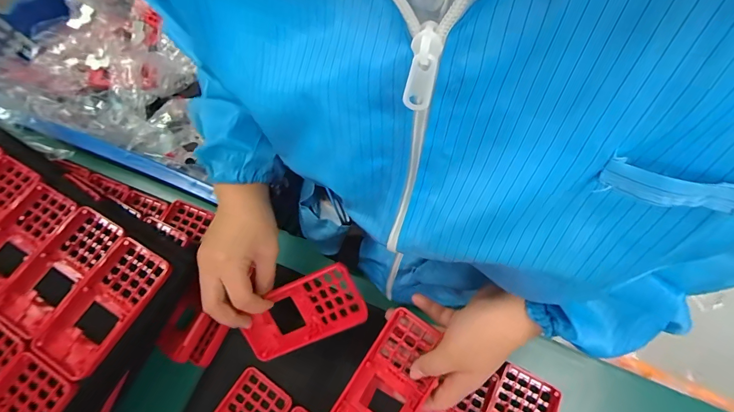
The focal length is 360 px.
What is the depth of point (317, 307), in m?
0.351
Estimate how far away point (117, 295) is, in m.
0.341
